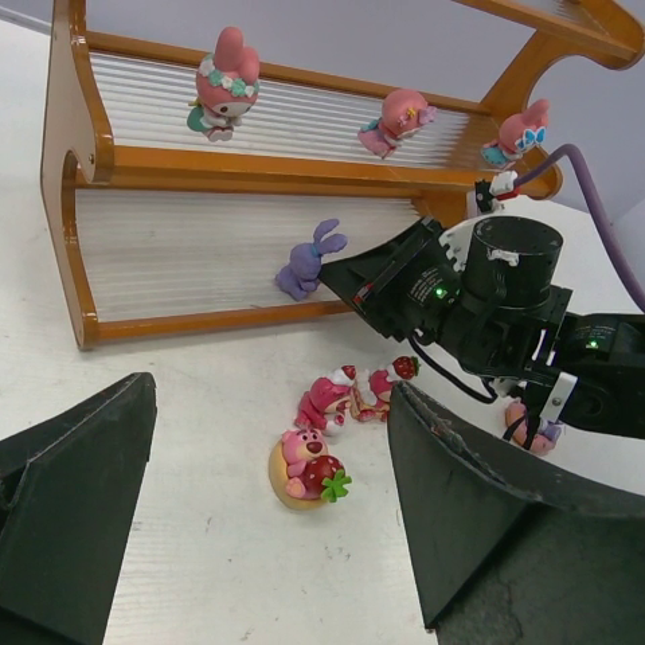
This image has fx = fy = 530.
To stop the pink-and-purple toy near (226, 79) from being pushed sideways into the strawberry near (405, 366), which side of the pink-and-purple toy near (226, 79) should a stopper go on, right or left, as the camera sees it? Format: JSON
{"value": "right"}

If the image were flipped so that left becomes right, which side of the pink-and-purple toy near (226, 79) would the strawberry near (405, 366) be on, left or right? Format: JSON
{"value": "left"}

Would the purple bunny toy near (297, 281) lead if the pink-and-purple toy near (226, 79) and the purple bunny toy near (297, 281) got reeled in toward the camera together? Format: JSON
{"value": "no"}

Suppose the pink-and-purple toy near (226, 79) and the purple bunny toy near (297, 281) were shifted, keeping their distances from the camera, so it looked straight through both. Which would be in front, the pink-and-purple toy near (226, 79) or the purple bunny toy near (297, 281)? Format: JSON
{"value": "the pink-and-purple toy"}

